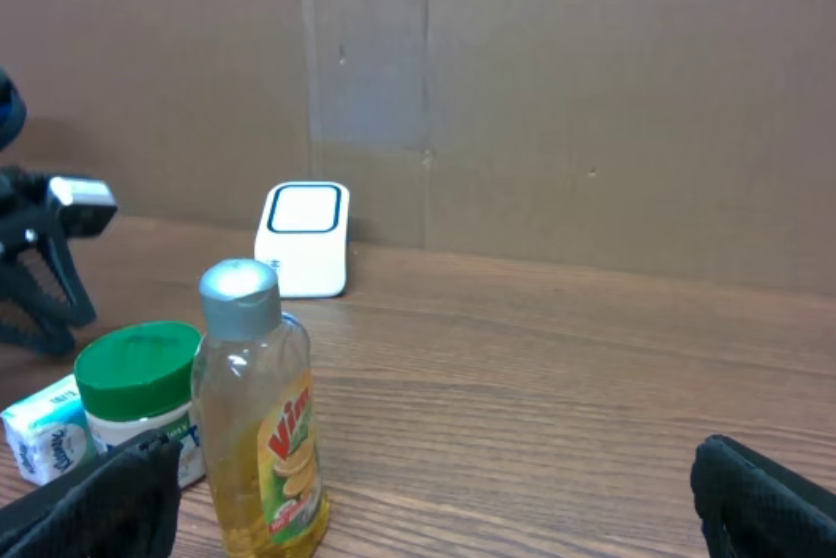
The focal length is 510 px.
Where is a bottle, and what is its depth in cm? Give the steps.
Pixel: (256, 416)
Edge pixels: (193, 417), (313, 403)
Span in pixels = sqrt((313 - 193)^2 + (417 - 403)^2) = 121 px
Physical span ≈ 5.2 cm
Distance = focal length * physical span / span in pixels = 510 * 5.2 / 121 = 21.9 cm
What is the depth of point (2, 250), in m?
0.298
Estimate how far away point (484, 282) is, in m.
0.575
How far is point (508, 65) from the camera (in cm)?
54.9
